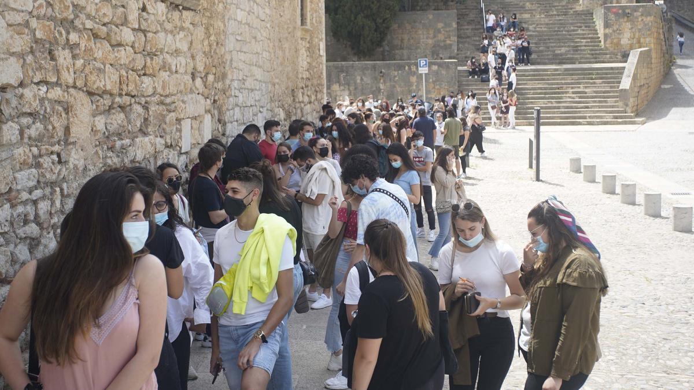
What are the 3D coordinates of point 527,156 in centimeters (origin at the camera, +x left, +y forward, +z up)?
(-480, 1948, 103)

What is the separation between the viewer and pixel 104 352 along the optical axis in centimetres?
254

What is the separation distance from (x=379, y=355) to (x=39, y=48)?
2.88 m

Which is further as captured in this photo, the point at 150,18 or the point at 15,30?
the point at 150,18

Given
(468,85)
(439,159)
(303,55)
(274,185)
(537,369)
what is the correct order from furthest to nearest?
(468,85)
(303,55)
(439,159)
(274,185)
(537,369)

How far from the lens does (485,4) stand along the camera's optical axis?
4003cm

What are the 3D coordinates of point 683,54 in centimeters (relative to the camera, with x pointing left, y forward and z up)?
(-1828, 3984, 764)

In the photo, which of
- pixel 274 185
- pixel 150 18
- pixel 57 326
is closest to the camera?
pixel 57 326

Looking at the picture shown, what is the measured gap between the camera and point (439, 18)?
37188mm

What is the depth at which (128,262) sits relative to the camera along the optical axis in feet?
8.38

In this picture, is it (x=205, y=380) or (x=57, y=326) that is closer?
(x=57, y=326)

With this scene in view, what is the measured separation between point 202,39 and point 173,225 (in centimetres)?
444

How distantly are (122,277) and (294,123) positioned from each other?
7.53 metres

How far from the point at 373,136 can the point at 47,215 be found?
263 inches

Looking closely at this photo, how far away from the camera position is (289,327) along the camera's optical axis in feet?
21.0

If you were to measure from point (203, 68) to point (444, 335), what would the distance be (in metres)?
5.65

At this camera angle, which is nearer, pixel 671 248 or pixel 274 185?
pixel 274 185

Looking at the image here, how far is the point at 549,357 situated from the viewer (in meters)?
3.57

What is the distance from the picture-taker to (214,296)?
147 inches

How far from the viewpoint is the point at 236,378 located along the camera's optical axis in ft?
12.4

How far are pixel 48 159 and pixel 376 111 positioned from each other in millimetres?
16436

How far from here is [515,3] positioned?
39312mm

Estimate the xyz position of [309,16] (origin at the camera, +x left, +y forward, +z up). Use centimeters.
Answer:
(81, 1570, 383)
